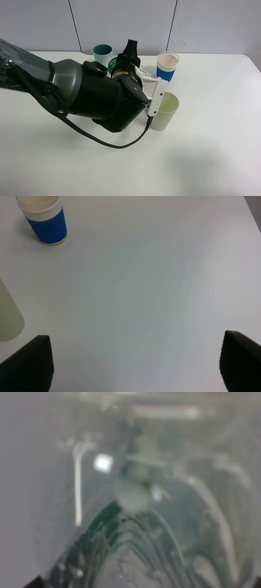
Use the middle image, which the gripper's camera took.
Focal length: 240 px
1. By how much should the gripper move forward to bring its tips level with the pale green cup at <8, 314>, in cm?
20.8 cm
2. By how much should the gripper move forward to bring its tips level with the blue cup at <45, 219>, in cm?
34.5 cm
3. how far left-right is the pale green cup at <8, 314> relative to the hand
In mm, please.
left 171 mm
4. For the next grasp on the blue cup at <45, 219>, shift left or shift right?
left
